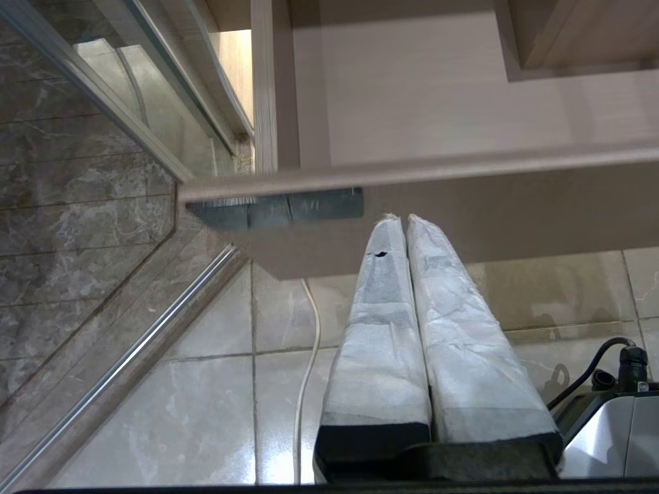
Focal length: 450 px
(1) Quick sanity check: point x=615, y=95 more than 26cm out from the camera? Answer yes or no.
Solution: Yes.
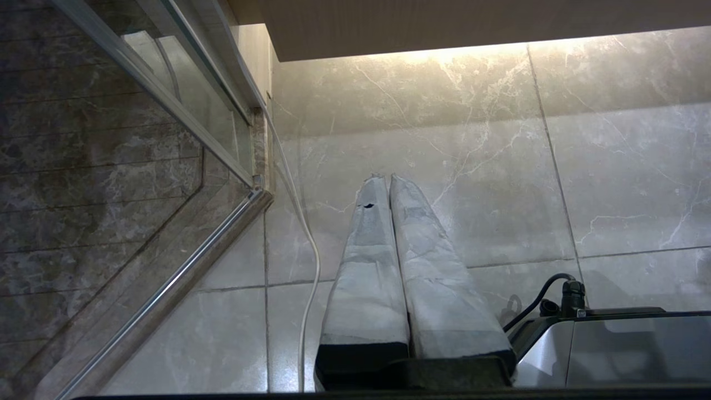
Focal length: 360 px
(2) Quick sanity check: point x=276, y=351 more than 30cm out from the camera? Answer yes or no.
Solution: Yes.
